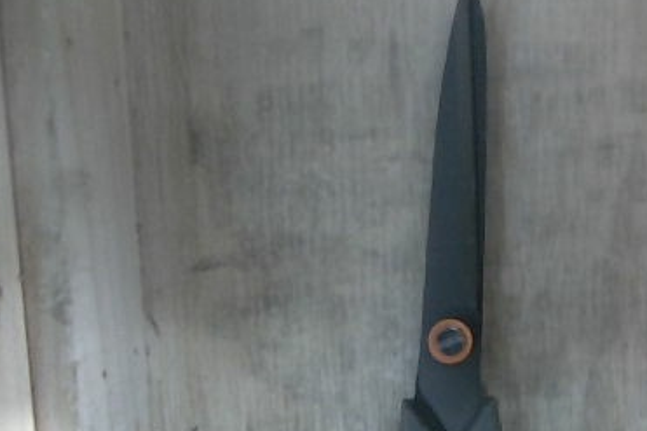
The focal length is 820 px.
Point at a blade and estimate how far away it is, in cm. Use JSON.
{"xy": [454, 246], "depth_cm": 18.8}
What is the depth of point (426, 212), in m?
0.194
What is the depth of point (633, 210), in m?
0.189
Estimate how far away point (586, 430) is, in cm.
19.8
